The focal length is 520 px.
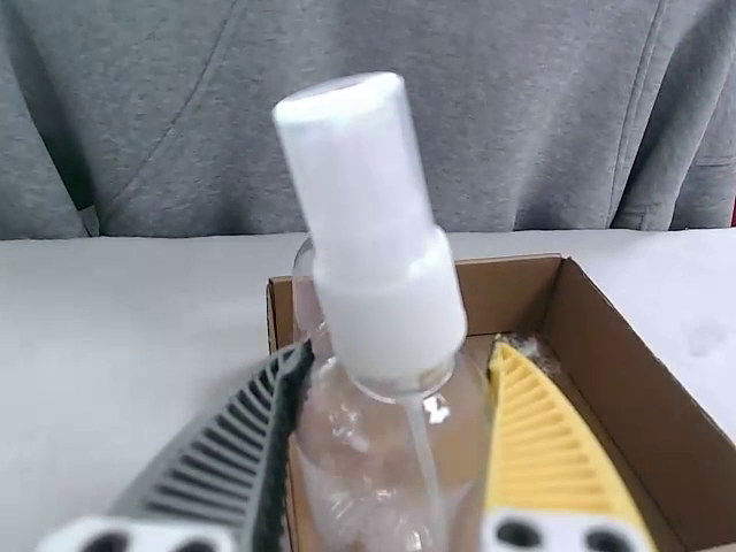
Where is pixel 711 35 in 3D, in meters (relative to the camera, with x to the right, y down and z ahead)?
(0.214, -0.153, 0.324)

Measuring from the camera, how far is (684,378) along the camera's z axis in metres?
0.295

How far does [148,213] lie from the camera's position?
39.3cm

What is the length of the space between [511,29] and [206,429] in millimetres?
303

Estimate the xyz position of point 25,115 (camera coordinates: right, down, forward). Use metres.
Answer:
(-0.225, -0.106, 0.340)

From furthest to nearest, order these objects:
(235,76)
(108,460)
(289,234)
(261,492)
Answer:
1. (289,234)
2. (235,76)
3. (108,460)
4. (261,492)

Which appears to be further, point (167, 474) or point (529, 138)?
point (529, 138)

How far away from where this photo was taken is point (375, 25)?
309 mm

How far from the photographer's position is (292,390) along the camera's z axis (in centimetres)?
11.3

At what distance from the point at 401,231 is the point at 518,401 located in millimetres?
43

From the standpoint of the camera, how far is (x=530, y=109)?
1.130 ft

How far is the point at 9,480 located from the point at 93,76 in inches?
9.45

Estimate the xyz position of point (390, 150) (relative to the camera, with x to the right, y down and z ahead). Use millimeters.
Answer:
(3, -21, 84)

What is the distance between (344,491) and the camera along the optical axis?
110mm

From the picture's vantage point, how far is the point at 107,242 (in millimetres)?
406

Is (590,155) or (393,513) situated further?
(590,155)

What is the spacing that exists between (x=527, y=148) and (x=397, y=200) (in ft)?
1.007

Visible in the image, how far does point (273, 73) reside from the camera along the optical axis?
0.320 meters

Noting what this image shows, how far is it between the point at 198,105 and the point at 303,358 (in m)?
0.272

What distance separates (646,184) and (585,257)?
71 millimetres

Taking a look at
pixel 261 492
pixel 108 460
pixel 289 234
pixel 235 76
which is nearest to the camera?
pixel 261 492

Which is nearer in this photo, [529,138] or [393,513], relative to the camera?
[393,513]

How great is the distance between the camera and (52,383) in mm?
281
